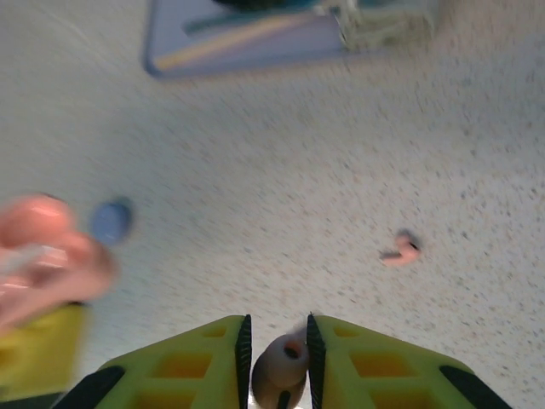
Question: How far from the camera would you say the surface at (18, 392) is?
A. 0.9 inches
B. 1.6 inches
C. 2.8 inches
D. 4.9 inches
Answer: D. 4.9 inches

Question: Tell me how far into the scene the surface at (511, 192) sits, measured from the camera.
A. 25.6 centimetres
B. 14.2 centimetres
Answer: A. 25.6 centimetres

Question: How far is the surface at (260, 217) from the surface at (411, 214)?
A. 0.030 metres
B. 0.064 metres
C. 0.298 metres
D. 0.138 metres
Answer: D. 0.138 metres

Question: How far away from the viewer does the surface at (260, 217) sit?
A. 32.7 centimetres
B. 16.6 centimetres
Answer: A. 32.7 centimetres

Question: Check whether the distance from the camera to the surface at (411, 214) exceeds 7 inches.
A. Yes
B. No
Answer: A. Yes

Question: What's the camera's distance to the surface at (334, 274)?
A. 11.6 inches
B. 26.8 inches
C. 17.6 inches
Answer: A. 11.6 inches

